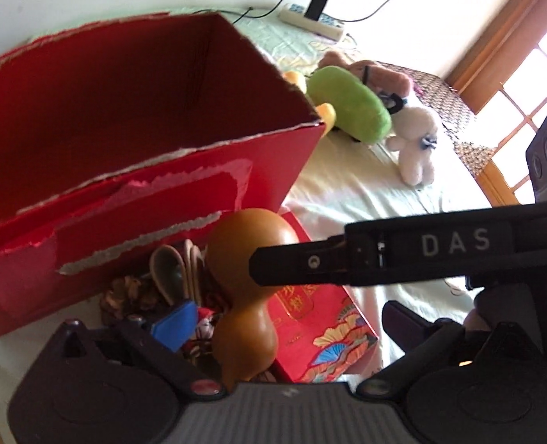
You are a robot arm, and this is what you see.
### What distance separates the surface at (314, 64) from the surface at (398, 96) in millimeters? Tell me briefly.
The surface at (398, 96) lies at a distance from the surface at (314, 64) of about 207 millimetres.

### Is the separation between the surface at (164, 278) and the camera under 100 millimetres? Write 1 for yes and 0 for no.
0

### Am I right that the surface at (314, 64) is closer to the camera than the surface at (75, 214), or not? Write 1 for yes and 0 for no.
0

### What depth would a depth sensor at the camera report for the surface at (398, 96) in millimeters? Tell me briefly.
Relative to the camera, the surface at (398, 96) sits at a depth of 332 millimetres.

